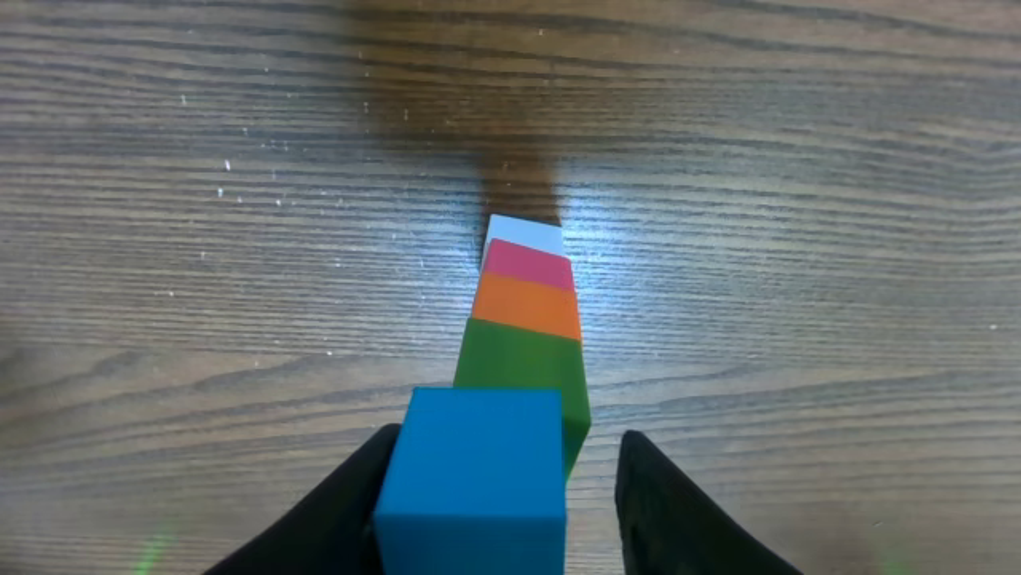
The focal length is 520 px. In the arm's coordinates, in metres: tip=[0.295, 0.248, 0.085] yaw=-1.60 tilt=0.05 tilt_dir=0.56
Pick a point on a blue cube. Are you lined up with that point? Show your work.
Blue cube: pixel (476, 478)
Where the gripper would land: (521, 254)
Gap right in the picture ≈ -0.004 m
Gap up in the picture ≈ 0.013 m (measured parallel to the ground, though from here the point appears below the landing spot)
Picture right, in the arm's axes = (cos(yaw), sin(yaw)) = (cos(-1.60), sin(-1.60)) = (-0.029, -1.000)
Picture up, in the arm's axes = (-sin(yaw), cos(yaw)) = (1.000, -0.029)
Move = gap right × picture right + gap up × picture up = -0.004 × (-0.029, -1.000) + 0.013 × (1.000, -0.029) = (0.013, 0.004) m
New position = tip + move = (0.295, 0.248) + (0.013, 0.004) = (0.308, 0.252) m
Distance to move = √(0.013² + 0.004²) = 0.014 m
Lined up (within 0.02 m)? 0.014 < 0.02, so yes
